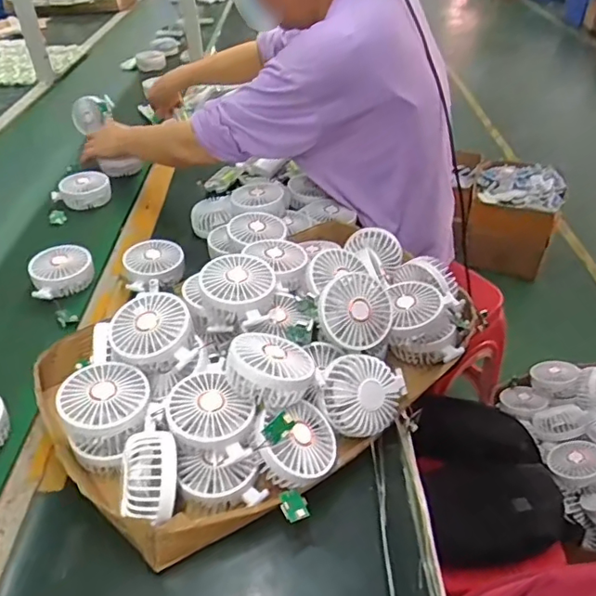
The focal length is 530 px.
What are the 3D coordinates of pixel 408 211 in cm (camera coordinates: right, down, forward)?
(18.3, -14.4, 88.2)

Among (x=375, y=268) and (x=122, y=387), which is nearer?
(x=122, y=387)

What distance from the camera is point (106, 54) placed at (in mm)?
1579

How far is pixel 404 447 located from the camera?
59.7cm

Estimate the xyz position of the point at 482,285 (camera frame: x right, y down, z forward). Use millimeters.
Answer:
(394, -27, 1135)

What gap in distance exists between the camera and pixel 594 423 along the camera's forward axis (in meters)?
0.92

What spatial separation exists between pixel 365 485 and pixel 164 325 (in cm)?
27.1

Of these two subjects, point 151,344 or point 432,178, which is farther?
point 432,178

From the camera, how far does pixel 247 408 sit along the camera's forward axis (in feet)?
1.73

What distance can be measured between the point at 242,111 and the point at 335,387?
17.34 inches

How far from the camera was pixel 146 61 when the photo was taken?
4.885ft

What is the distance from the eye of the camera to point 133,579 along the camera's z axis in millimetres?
482

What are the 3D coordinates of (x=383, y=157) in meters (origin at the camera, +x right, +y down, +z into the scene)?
(0.134, -0.219, 0.826)

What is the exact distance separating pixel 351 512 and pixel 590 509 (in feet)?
1.60

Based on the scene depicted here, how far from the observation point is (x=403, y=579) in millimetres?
490

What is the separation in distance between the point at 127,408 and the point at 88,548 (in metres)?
0.14

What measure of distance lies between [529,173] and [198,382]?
154.8cm

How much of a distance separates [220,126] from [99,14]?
145.7 centimetres

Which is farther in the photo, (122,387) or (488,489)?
(488,489)

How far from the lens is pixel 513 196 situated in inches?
68.11

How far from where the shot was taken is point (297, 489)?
0.52 m

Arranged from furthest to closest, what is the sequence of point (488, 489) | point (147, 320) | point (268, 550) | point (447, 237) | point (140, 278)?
point (447, 237) → point (488, 489) → point (140, 278) → point (147, 320) → point (268, 550)

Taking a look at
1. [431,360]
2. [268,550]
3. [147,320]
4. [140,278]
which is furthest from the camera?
[140,278]
